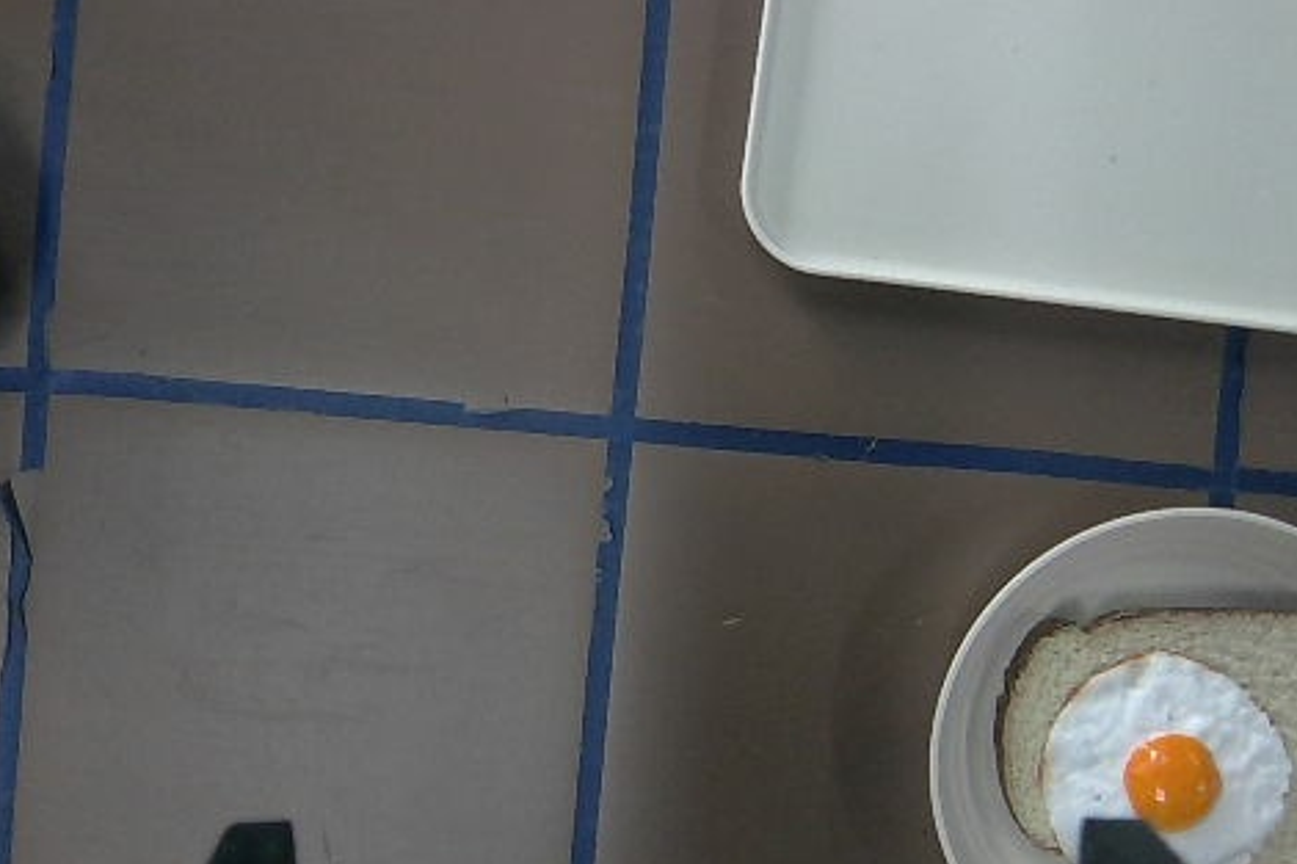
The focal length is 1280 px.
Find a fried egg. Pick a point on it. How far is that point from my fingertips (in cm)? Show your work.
Where the fingertips would meet: pixel (675, 853), depth ≈ 16.0 cm
Fried egg: pixel (1160, 741), depth ≈ 48.2 cm
Forward = object depth - fingertip depth = 48.2 - 16.0 = 32.2 cm
Right of the fingertips ≈ 20.8 cm
Down from the fingertips ≈ 7.3 cm
Distance = √(forward² + right² + down²) = √(32.2² + 20.8² + 7.3²) = 39.0 cm
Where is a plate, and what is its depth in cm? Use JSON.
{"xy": [1171, 556], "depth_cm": 49.9}
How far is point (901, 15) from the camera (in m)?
0.508
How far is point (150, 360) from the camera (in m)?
0.523
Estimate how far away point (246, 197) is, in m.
0.521
